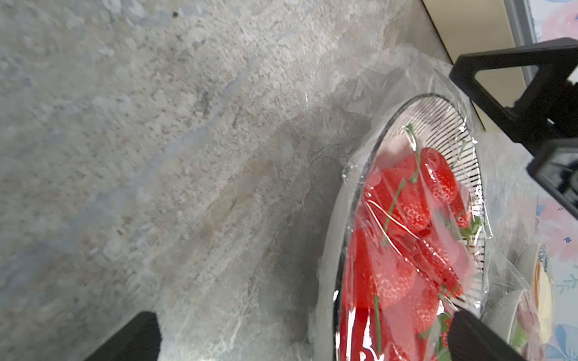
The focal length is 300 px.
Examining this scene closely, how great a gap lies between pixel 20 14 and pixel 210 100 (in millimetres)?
57

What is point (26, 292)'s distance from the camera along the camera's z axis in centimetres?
8.9

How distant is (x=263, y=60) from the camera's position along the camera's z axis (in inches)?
5.28

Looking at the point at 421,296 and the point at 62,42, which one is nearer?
the point at 62,42

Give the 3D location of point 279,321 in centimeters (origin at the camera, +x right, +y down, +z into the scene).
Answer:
(-0.4, 6.2, 15.2)

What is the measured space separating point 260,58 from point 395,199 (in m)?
0.101

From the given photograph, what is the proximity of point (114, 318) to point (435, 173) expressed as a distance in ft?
0.596

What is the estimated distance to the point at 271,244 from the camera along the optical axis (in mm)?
146

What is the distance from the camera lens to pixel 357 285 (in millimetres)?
148

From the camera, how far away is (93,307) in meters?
0.100

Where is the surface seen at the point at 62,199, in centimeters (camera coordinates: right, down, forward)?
(-6.4, 0.5, 9.2)

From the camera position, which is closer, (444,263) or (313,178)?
(313,178)

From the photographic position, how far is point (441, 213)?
0.631 feet

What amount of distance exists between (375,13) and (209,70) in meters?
0.131

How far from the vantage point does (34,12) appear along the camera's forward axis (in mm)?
83

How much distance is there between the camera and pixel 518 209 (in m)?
0.535

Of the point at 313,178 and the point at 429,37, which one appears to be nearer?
the point at 313,178

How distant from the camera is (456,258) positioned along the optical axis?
200mm

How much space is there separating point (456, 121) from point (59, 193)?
0.740 feet

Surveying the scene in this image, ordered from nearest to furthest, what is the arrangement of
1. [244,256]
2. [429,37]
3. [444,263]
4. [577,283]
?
[244,256] → [444,263] → [429,37] → [577,283]

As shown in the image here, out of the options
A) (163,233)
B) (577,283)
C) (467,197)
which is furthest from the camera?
(577,283)

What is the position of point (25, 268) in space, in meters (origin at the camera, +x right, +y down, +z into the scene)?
(-0.070, 0.021, 0.088)

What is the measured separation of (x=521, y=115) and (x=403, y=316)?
0.145 metres
